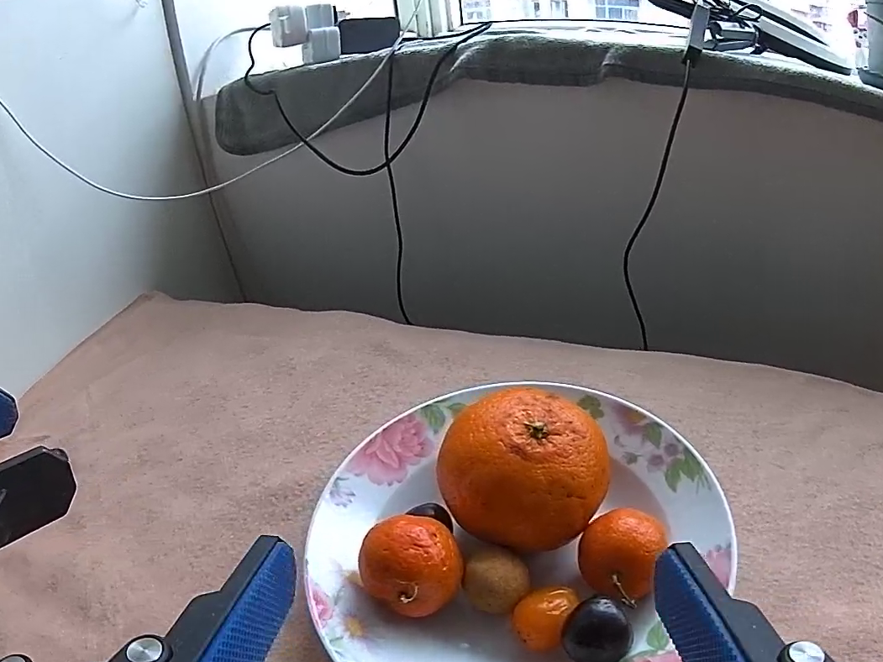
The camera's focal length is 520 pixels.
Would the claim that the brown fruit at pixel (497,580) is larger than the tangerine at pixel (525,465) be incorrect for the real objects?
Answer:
Yes.
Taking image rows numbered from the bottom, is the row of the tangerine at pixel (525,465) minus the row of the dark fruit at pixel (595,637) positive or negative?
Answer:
Positive.
